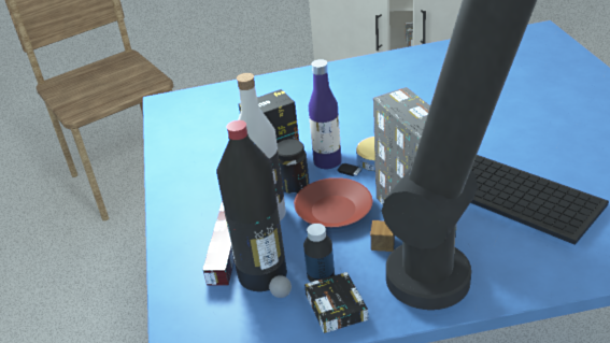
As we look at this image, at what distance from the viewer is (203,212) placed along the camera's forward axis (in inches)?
53.36

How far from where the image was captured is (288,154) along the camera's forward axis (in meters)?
1.323

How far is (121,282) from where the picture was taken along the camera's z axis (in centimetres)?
235.1

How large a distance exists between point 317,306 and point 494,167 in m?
0.495

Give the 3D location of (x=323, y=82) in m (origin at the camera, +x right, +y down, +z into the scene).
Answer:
(0.034, -0.172, 1.332)

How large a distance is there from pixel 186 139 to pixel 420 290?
72.0 cm

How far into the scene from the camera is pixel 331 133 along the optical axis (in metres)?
1.388

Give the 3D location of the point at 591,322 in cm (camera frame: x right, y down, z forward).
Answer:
(83.4, 44.2, 206.0)

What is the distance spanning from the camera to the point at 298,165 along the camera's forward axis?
133.5 centimetres

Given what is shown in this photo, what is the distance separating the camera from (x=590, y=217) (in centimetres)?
122.9

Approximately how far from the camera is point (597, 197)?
127.1cm

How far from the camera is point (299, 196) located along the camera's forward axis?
133.6 centimetres

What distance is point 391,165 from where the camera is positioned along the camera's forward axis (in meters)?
1.230

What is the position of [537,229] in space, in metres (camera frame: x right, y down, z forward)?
(0.406, 0.103, 1.232)
